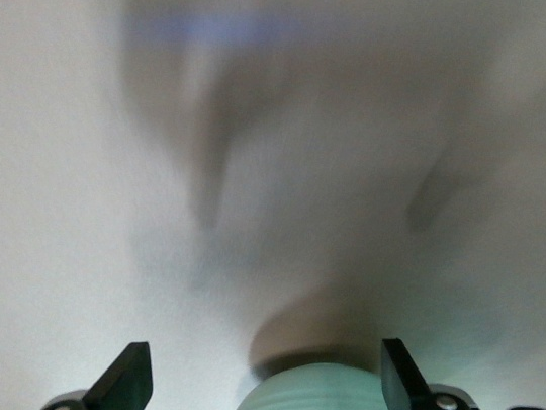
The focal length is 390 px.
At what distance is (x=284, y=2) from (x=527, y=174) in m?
0.113

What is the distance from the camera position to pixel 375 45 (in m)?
0.120

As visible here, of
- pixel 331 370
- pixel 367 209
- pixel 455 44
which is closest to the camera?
pixel 455 44

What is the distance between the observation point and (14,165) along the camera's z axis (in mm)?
160

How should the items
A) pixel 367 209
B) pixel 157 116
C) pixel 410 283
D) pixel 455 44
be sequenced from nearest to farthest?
1. pixel 455 44
2. pixel 157 116
3. pixel 367 209
4. pixel 410 283

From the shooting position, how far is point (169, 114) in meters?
0.141

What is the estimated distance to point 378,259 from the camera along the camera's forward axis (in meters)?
0.185

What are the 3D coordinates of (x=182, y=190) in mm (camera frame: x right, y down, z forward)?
(-37, -6, 164)

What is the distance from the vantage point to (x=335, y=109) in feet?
0.445

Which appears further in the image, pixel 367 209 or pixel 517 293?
pixel 517 293

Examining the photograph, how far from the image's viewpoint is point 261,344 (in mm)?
239

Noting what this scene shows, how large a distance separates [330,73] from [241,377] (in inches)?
8.48

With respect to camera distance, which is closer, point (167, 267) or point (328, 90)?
point (328, 90)

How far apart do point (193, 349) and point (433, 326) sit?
14.5 cm

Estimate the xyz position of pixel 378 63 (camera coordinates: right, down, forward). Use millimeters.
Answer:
(34, -46, 124)

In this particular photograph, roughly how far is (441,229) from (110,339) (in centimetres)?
20.4

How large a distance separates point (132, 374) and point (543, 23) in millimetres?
172

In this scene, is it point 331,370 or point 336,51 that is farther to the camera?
point 331,370

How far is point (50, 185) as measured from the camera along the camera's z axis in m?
0.166

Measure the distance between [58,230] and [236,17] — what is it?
12.8 cm

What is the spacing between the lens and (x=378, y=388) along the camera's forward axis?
0.218 metres

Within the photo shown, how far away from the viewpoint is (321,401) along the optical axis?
203 millimetres

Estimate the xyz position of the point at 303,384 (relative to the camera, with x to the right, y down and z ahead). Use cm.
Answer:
(1.7, 9.9, 21.6)
